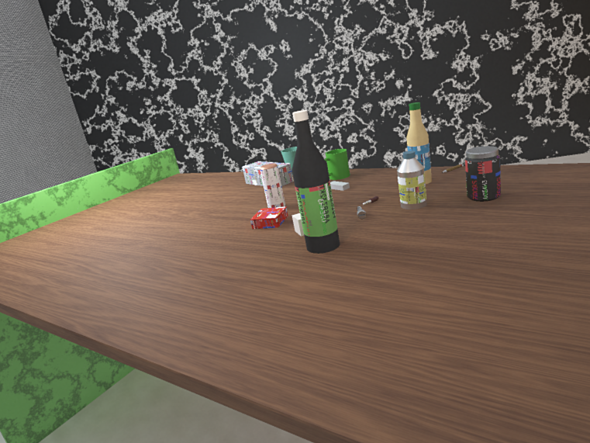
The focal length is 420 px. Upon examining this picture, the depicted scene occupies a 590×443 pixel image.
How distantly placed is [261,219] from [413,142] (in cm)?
48.5

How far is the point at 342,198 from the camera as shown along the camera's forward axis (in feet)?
4.142

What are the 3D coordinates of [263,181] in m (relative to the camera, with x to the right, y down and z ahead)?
(-0.091, -0.116, 1.243)

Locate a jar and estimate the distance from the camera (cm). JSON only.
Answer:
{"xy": [483, 173], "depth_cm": 100.4}

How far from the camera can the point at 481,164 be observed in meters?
0.998

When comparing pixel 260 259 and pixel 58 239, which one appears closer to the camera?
pixel 260 259

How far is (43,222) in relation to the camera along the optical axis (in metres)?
1.617

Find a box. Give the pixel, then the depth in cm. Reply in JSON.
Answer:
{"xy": [269, 218], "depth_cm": 112.3}

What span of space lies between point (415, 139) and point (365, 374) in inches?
32.15

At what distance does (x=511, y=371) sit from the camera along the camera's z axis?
1.683ft

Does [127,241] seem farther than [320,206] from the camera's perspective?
Yes

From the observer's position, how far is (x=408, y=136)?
3.984ft

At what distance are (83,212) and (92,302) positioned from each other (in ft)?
3.087

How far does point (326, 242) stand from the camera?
36.09 inches

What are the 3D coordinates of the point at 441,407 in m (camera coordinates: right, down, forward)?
(0.165, 0.210, 0.481)

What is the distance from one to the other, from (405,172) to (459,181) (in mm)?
260

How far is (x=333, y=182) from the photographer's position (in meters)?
1.378

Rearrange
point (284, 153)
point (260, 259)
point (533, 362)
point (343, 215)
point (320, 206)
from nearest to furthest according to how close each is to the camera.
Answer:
point (533, 362) → point (320, 206) → point (260, 259) → point (343, 215) → point (284, 153)

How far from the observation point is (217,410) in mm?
1635

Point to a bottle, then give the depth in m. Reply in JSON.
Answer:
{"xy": [313, 191], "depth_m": 0.877}
